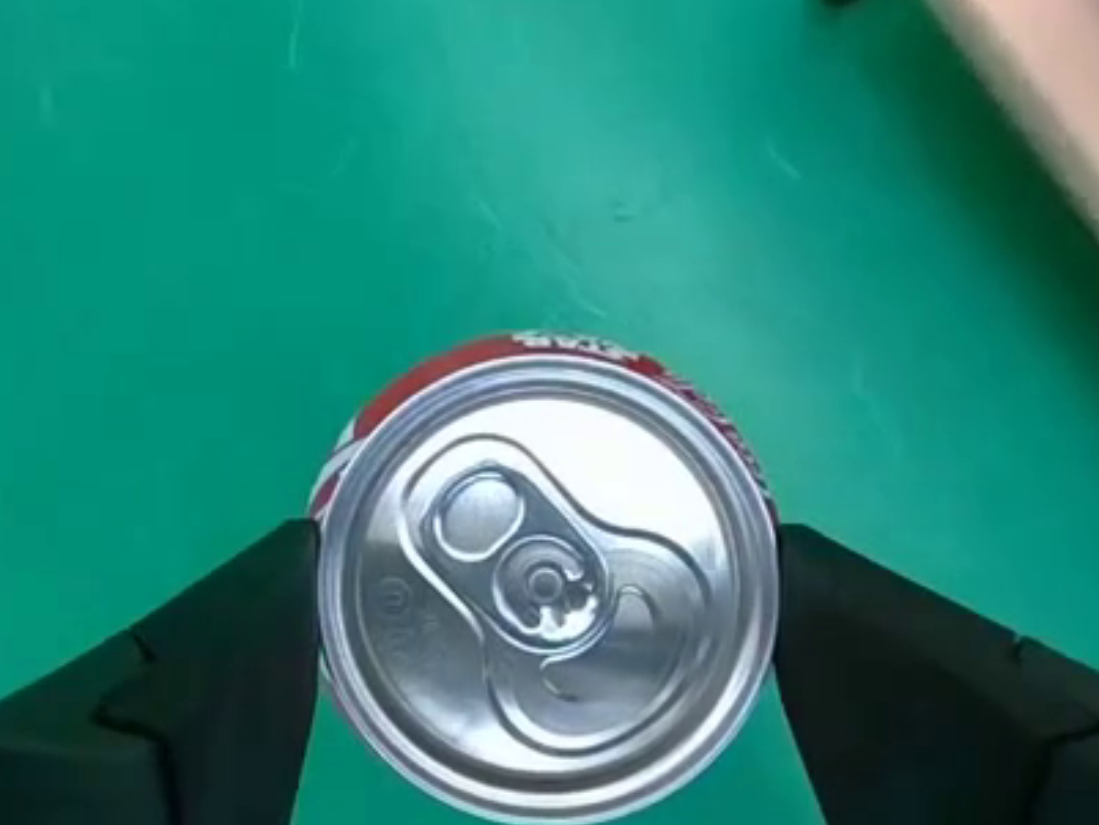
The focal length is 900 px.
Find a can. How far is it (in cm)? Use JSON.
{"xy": [546, 511], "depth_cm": 10.0}
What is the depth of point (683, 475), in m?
0.10
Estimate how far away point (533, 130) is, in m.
0.26
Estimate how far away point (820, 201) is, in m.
0.25
